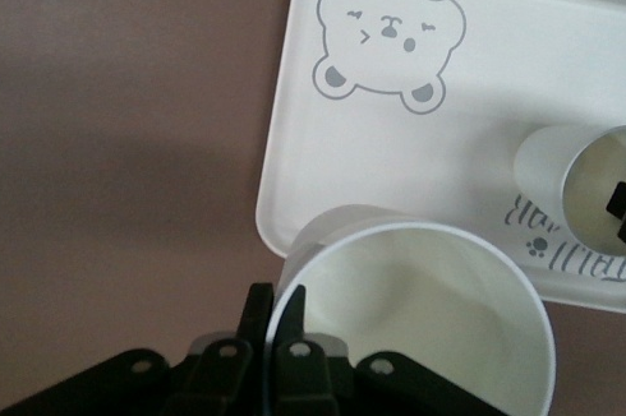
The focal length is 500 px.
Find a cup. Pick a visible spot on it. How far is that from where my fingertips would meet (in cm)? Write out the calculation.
Where the fingertips would meet: pixel (275, 330), depth ≈ 16.4 cm
Cup: pixel (567, 166), depth ≈ 27.9 cm
Ahead = object depth − fingertip depth = 27.9 − 16.4 = 11.5 cm
Right of the fingertips ≈ 15.8 cm
Down from the fingertips ≈ -4.9 cm
Total distance = √(ahead² + right² + down²) = √(11.5² + 15.8² + (-4.9)²) = 20.1 cm
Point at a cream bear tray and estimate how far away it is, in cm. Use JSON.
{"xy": [423, 64], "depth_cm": 34.2}
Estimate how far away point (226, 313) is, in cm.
36.8
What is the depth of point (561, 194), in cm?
28.2
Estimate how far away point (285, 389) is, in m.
0.10
